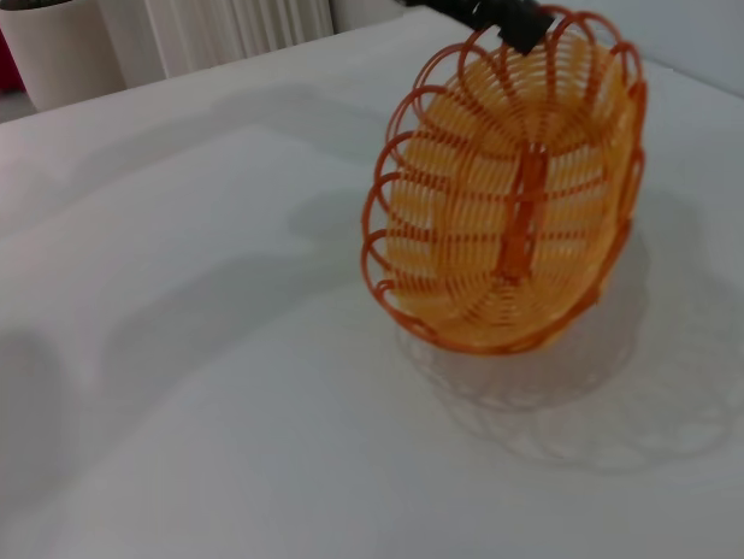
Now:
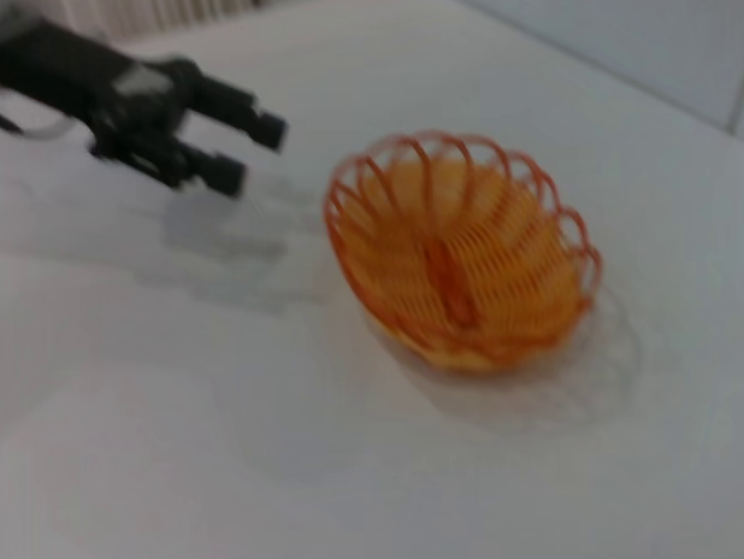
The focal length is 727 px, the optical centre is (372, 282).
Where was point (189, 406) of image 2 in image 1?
[270, 389]
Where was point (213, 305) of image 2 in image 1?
[295, 298]
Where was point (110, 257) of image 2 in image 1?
[200, 256]
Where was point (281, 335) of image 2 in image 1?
[360, 325]
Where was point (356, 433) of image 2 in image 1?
[435, 417]
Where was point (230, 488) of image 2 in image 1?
[308, 465]
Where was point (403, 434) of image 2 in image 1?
[483, 419]
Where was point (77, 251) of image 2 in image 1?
[170, 251]
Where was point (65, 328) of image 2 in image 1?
[156, 318]
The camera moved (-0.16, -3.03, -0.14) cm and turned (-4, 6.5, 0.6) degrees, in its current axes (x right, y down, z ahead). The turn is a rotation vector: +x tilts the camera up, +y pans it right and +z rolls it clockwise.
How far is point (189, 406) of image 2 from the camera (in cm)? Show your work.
Match in image 1: (270, 389)
Lens distortion: small
Without the rotation = (270, 389) rotated by (4, -6.5, -0.6) degrees = (186, 341)
Parallax in y = 341 - 406 = -65 px
Pixels from centre = 341 - 282 = 59 px
Depth = (focal length × move down - pixels from centre × move ahead) / parallax = (727 × (-3.03) - 59 × (-0.14)) / (-65) = (-2202.81 - (-8.26)) / (-65) = -2194.55 / (-65) = 33.8 cm
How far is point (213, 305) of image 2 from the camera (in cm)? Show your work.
Match in image 1: (295, 298)
Lens distortion: small
Without the rotation = (295, 298) rotated by (4, -6.5, -0.6) degrees = (210, 248)
Parallax in y = 248 - 305 = -57 px
Pixels from centre = 248 - 282 = -34 px
Depth = (focal length × move down - pixels from centre × move ahead) / parallax = (727 × (-3.03) - (-34) × (-0.14)) / (-57) = (-2202.81 - 4.76) / (-57) = -2207.57 / (-57) = 38.7 cm
